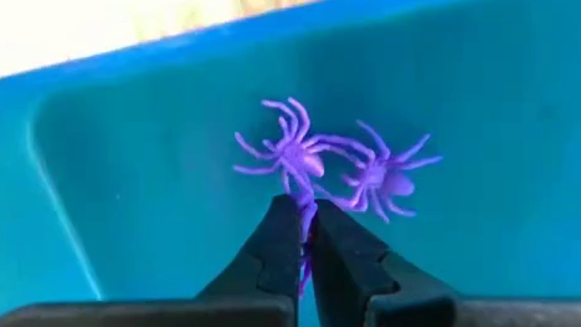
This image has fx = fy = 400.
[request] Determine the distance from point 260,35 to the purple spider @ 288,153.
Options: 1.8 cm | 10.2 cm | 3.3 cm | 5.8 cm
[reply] 3.3 cm
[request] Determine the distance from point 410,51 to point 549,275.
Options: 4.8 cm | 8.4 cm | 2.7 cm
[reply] 8.4 cm
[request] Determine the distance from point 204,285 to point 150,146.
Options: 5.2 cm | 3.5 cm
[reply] 5.2 cm
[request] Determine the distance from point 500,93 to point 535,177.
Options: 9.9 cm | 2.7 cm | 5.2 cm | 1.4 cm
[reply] 2.7 cm
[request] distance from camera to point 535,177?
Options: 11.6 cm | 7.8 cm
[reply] 11.6 cm
